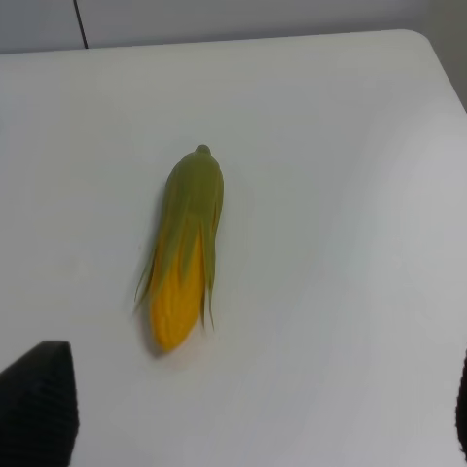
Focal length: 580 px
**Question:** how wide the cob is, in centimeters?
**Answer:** The cob is approximately 4.9 centimetres in width.

